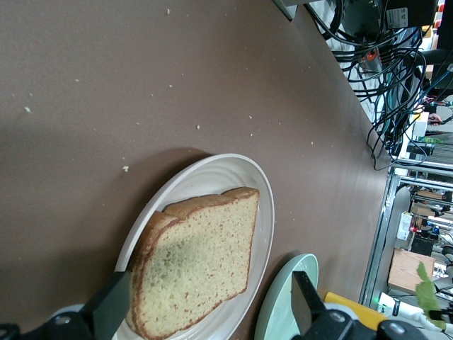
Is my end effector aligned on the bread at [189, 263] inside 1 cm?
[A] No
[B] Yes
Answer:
[A] No
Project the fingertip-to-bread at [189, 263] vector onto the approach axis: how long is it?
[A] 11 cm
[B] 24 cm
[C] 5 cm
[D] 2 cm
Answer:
[C] 5 cm
